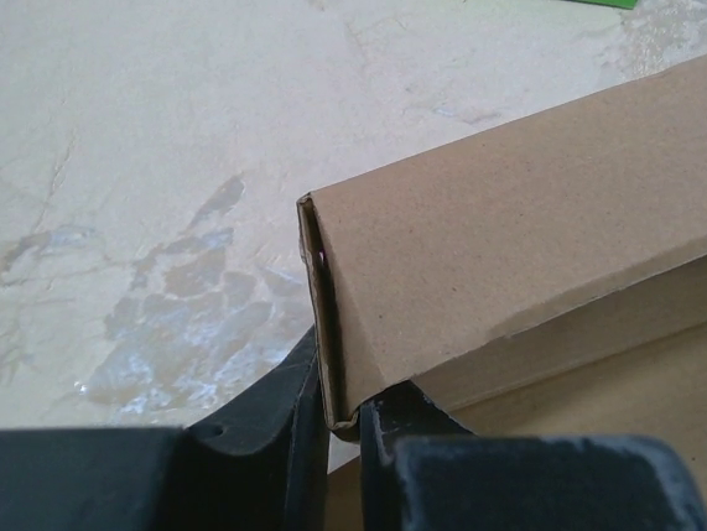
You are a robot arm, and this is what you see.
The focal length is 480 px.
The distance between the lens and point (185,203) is 0.235 m.
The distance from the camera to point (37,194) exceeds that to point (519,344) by 0.087 m.
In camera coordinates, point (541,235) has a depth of 0.095 m.
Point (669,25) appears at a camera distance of 0.247 m.
